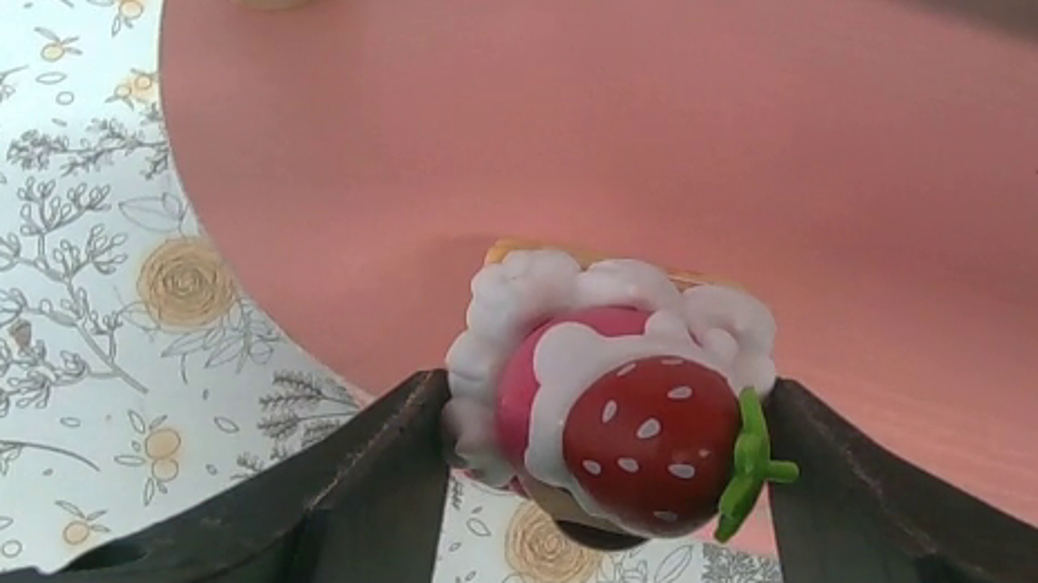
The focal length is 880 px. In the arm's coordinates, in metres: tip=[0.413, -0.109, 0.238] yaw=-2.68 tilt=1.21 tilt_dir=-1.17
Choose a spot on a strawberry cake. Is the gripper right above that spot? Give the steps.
Strawberry cake: pixel (610, 387)
Spot straight below the gripper: (606, 395)
Offset right in the image ≈ -0.004 m
Offset up in the image ≈ -0.004 m
Image right, in the arm's axes = (cos(yaw), sin(yaw)) = (cos(-2.68), sin(-2.68)) = (-0.895, -0.445)
Image up, in the arm's axes = (-sin(yaw), cos(yaw)) = (0.445, -0.895)
Move = offset right * image right + offset up * image up = -0.004 * (-0.895, -0.445) + (-0.004) * (0.445, -0.895) = (0.002, 0.005) m
Goal = tip + move = (0.413, -0.109) + (0.002, 0.005) = (0.415, -0.104) m
Length of the move = sqrt(0.002^2 + 0.005^2) = 0.005 m
Lined up (within 0.02 m)? 0.005 < 0.02, so yes
